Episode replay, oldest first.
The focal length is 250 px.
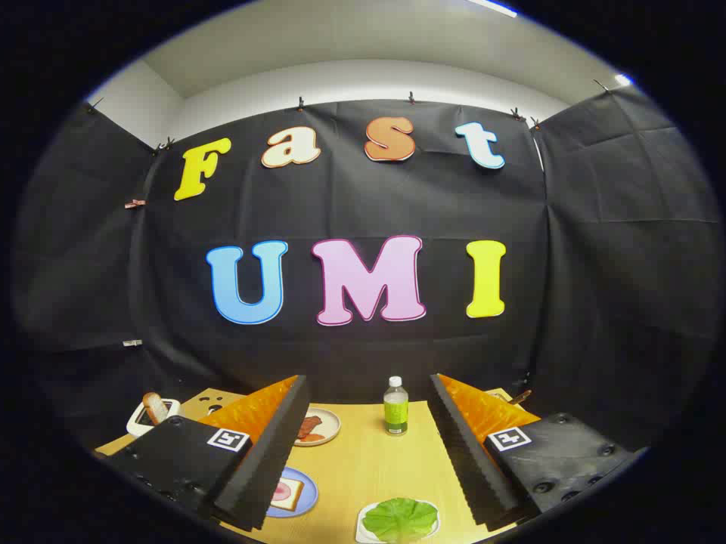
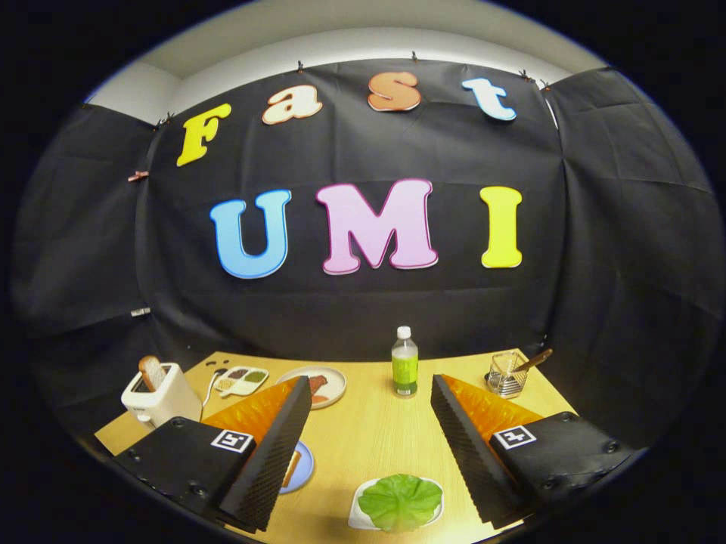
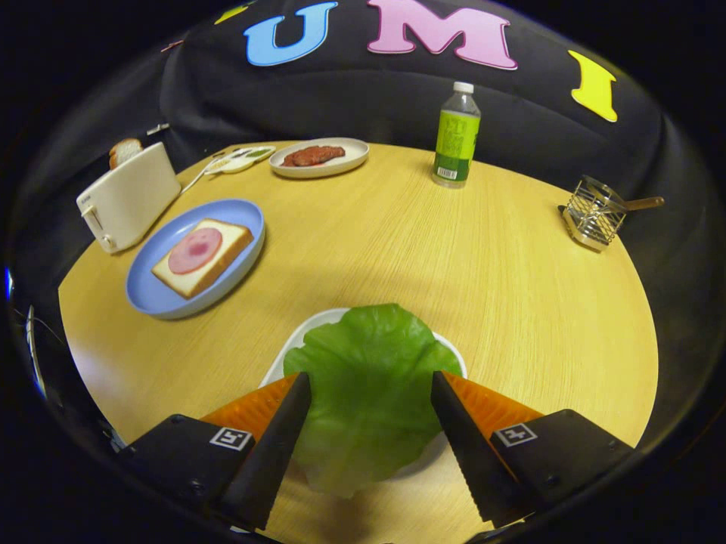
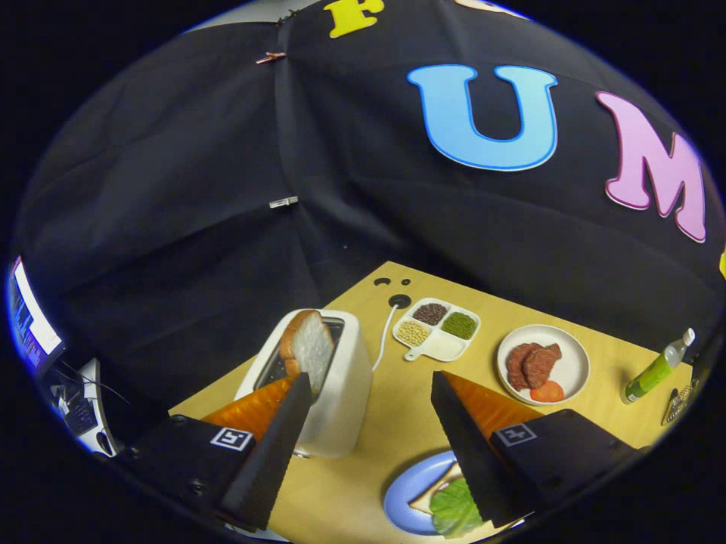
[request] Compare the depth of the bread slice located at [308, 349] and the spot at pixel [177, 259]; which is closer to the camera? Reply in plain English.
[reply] That's the bread slice located at [308, 349].
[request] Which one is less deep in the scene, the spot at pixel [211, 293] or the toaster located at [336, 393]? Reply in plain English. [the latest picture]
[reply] The toaster located at [336, 393] is closer to the camera.
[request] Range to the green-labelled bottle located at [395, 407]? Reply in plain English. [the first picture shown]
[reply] Estimated at 50.8 cm.
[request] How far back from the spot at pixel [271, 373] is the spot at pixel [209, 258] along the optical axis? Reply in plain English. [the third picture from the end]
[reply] 14.3 cm more distance.
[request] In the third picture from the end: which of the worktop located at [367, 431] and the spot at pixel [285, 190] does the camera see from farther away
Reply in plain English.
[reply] the spot at pixel [285, 190]
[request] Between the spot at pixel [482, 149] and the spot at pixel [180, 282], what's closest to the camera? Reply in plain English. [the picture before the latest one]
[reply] The spot at pixel [180, 282].
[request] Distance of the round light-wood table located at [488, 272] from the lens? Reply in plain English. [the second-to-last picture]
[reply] That's 24.5 cm.
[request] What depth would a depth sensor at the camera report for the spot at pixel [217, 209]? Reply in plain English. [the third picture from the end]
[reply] That's 79.8 cm.
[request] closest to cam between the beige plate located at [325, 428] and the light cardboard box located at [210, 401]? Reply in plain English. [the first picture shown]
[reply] the beige plate
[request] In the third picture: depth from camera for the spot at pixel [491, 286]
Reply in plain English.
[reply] Approximately 23.1 cm.
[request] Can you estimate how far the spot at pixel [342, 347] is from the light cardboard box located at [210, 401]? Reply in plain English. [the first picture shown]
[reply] That's roughly 58.4 cm.
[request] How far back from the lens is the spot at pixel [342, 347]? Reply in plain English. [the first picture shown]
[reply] About 80.2 cm from the camera.
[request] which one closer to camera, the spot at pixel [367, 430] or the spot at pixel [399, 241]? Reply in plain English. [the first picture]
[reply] Looks like the spot at pixel [367, 430].
